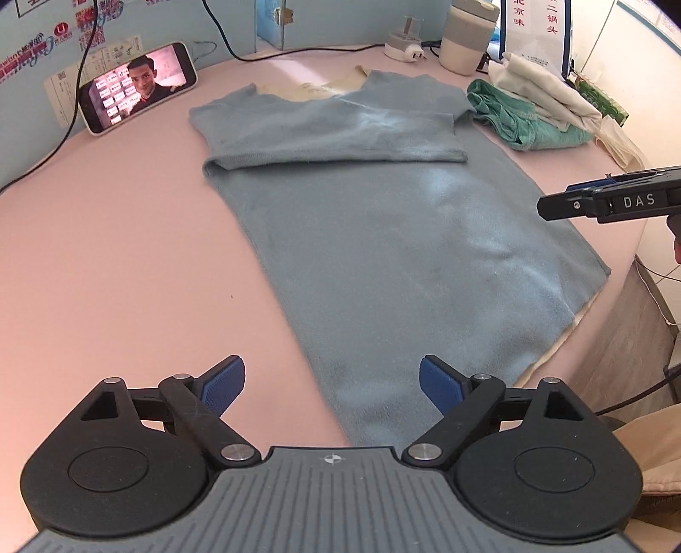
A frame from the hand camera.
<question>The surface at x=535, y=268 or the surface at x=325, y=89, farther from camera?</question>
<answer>The surface at x=325, y=89.</answer>
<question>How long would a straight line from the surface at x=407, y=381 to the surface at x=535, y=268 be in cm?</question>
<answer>15.2 centimeters.</answer>
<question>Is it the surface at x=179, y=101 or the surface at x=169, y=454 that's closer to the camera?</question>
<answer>The surface at x=169, y=454.</answer>
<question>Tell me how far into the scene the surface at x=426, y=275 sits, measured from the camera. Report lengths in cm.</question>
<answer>21.1 centimeters.</answer>
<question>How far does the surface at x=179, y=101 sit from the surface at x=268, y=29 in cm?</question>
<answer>22.2 centimeters.</answer>
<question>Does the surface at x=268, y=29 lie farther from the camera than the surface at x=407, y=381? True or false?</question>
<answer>True.</answer>
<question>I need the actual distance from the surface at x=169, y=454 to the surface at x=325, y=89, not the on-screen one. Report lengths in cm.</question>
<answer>38.1 centimeters.</answer>
